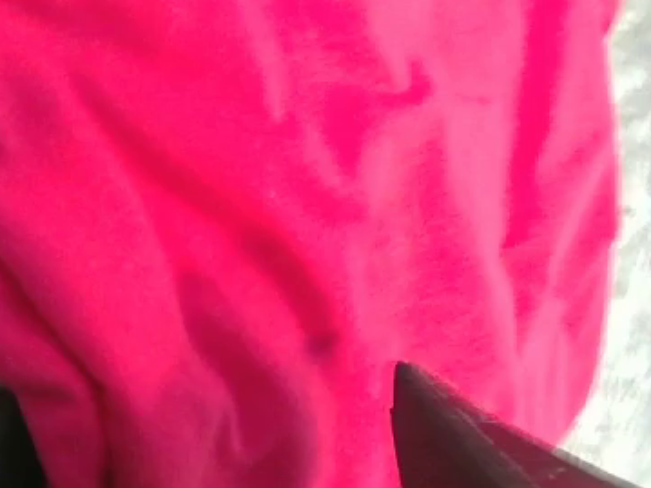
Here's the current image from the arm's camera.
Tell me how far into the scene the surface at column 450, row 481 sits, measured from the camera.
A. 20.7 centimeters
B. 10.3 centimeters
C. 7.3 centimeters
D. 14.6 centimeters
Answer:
B
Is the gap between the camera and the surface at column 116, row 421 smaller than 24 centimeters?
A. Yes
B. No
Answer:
A
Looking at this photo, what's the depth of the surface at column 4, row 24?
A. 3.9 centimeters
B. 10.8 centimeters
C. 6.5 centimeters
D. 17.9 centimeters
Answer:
B
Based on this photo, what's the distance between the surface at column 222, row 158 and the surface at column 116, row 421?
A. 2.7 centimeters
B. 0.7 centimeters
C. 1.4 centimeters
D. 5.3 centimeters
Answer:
D
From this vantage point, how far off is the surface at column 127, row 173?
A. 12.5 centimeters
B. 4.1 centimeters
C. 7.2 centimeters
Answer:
A
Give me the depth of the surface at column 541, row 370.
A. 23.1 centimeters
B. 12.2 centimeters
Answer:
A
